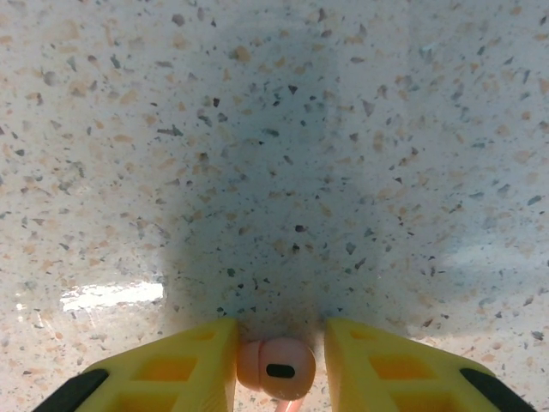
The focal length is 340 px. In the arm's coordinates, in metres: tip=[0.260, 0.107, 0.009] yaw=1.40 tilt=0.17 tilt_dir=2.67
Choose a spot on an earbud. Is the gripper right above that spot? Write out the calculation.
Earbud: at (279, 366)
Spot straight below the gripper: (280, 334)
Offset right in the picture ≈ 0.000 m
Offset up in the picture ≈ -0.003 m
Picture right, in the arm's axes = (cos(yaw), sin(yaw)) = (cos(1.40), sin(1.40)) = (0.170, 0.985)
Picture up, in the arm's axes = (-sin(yaw), cos(yaw)) = (-0.985, 0.170)
Move = offset right · picture right + offset up · picture up = 0.000 · (0.170, 0.985) + (-0.003) · (-0.985, 0.170) = (0.003, -0.001) m
New position = tip + move = (0.260, 0.107) + (0.003, -0.001) = (0.263, 0.106) m
Length of the move = √(0.003² + (-0.001)²) = 0.003 m
Lined up (within 0.02 m)? 0.003 < 0.02, so yes
